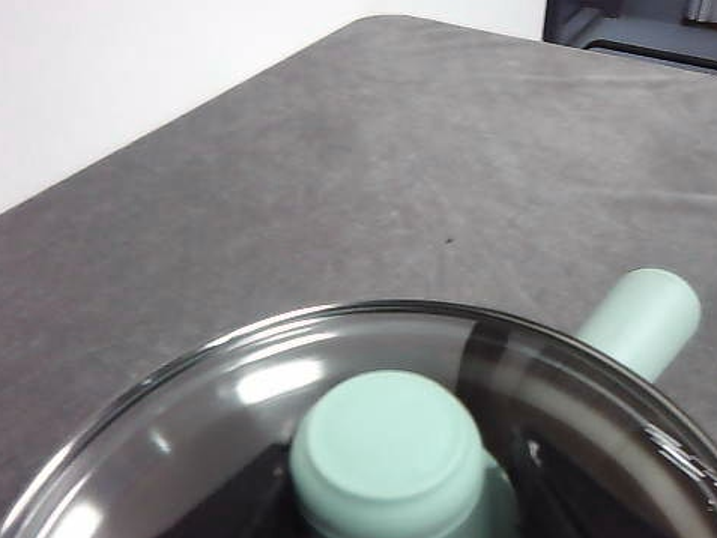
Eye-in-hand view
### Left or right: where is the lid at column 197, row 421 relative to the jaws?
Left

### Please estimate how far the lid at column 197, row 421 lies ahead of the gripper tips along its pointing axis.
4.1 centimeters

